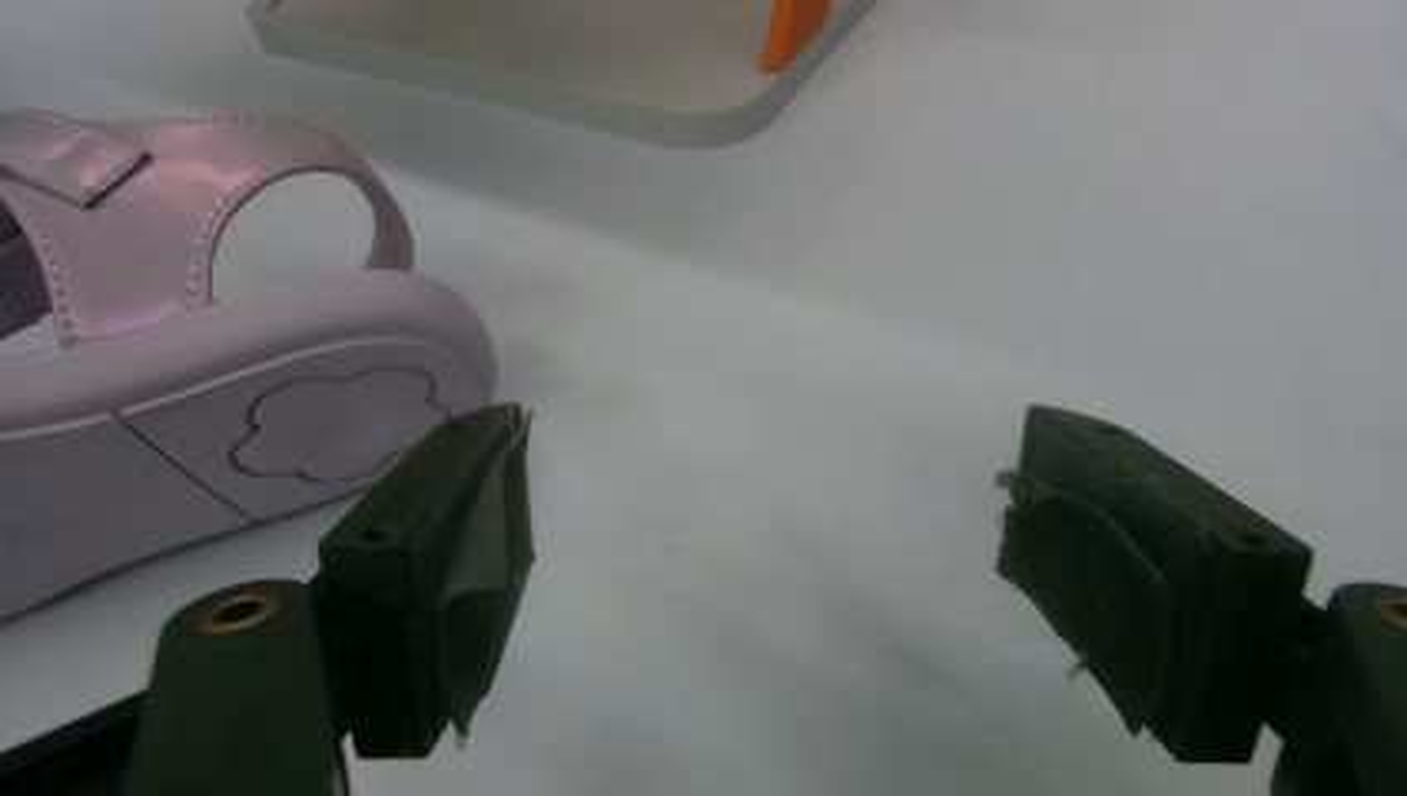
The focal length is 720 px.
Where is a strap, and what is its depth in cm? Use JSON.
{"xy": [124, 223], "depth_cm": 11.4}
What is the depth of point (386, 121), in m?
0.26
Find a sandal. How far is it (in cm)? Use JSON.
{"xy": [214, 412], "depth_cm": 11.5}
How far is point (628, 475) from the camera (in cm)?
15.3
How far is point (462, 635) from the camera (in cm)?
7.3
